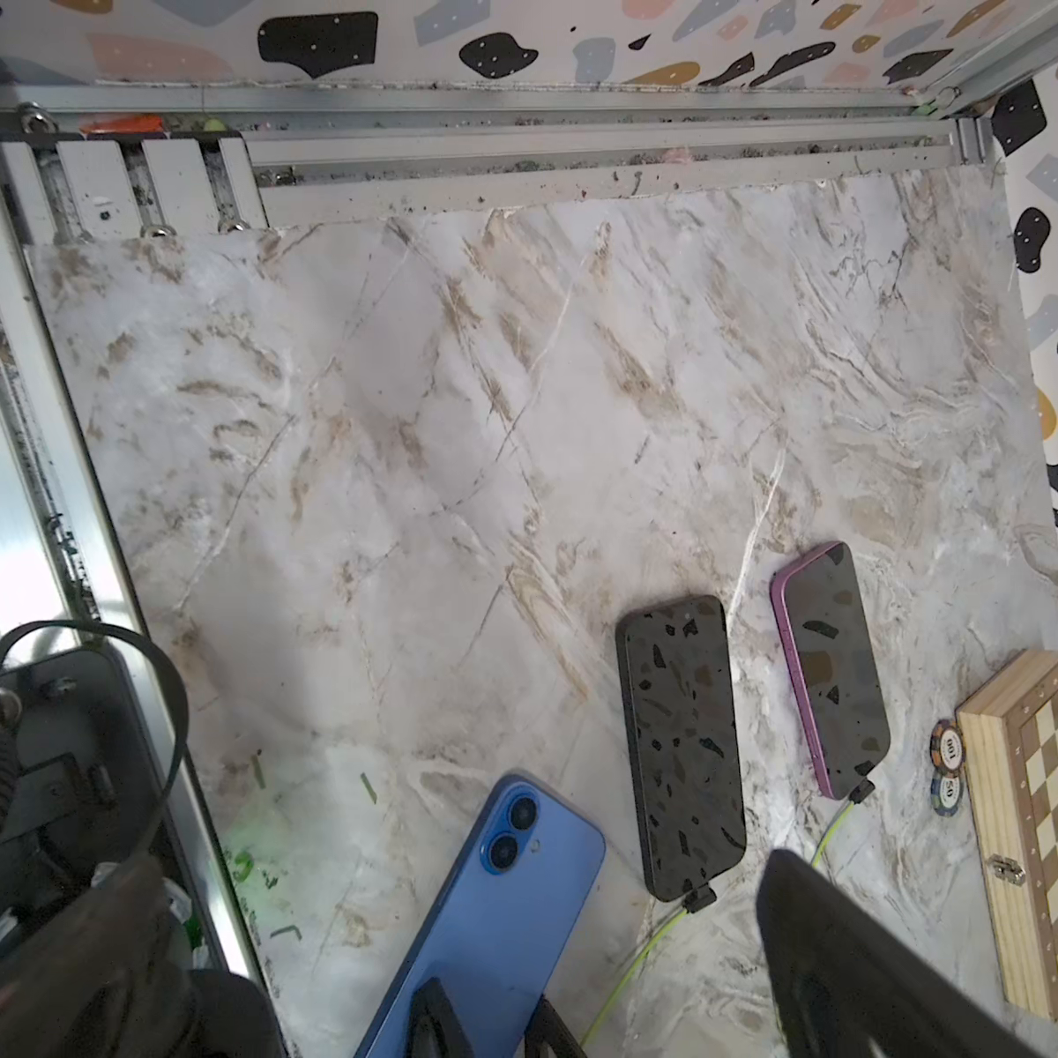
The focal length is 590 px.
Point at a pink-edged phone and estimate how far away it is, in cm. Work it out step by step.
Pixel: (816, 589)
Edge pixels: (806, 554), (858, 783)
Span in the image = sqrt((858 - 806)^2 + (783 - 554)^2) = 235 px
True span: about 14.8 cm
Distance from the camera = focal length * true span / span in the image = 590 * 14.8 / 235 = 37.2 cm
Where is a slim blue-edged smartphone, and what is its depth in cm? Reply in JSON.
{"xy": [516, 890], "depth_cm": 27.0}
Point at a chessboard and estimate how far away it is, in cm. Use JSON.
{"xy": [1022, 718], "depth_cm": 43.3}
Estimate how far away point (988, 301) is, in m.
0.479
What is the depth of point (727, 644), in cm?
34.4
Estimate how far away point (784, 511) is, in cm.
36.7
